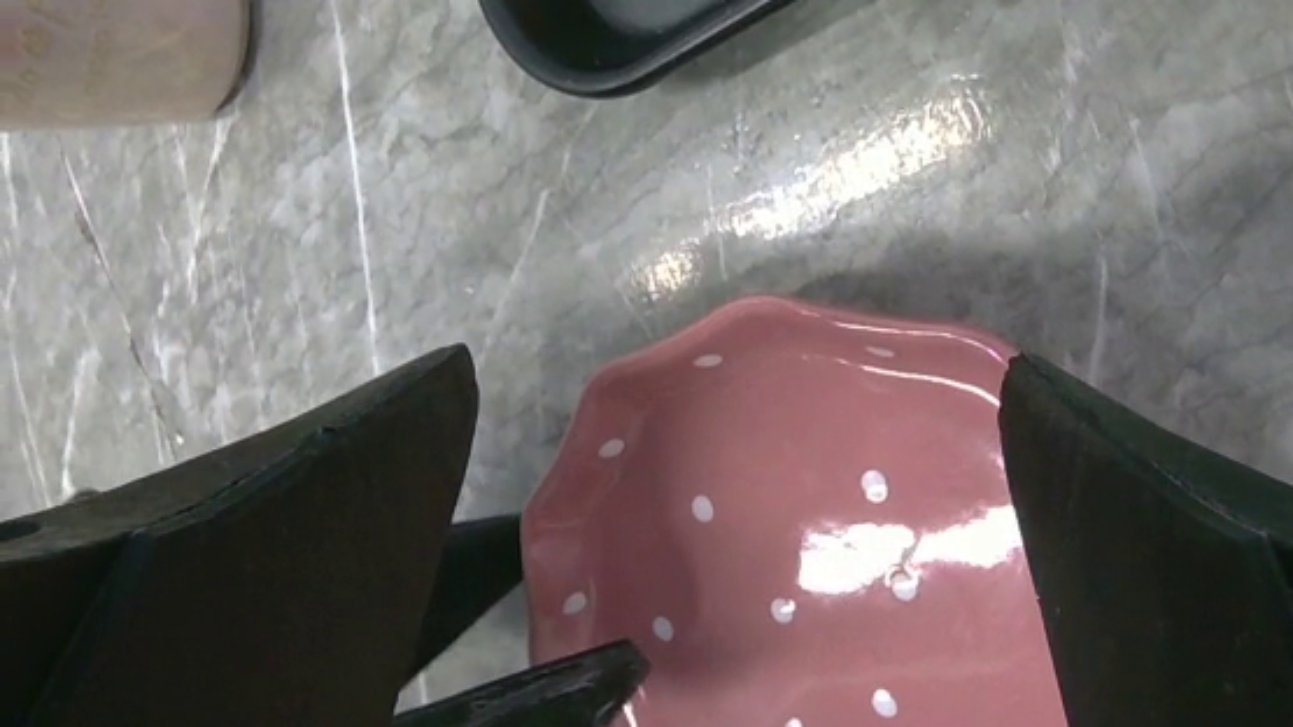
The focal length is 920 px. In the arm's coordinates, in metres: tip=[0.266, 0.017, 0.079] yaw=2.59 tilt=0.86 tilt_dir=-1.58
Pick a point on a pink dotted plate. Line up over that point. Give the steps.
Pink dotted plate: pixel (774, 497)
Where the gripper would land: (859, 315)
Offset right in the image: about -0.029 m
Offset up in the image: about -0.052 m
Image right, in the arm's axes = (cos(yaw), sin(yaw)) = (cos(2.59), sin(2.59)) = (-0.852, 0.524)
Image up, in the arm's axes = (-sin(yaw), cos(yaw)) = (-0.524, -0.852)
Move = offset right * image right + offset up * image up = -0.029 * (-0.852, 0.524) + (-0.052) * (-0.524, -0.852) = (0.052, 0.029) m
New position = tip + move = (0.266, 0.017) + (0.052, 0.029) = (0.318, 0.046) m
Distance to move = sqrt(0.052^2 + 0.029^2) = 0.060 m
Already lined up (within 0.02 m)? 0.060 >= 0.02, so no
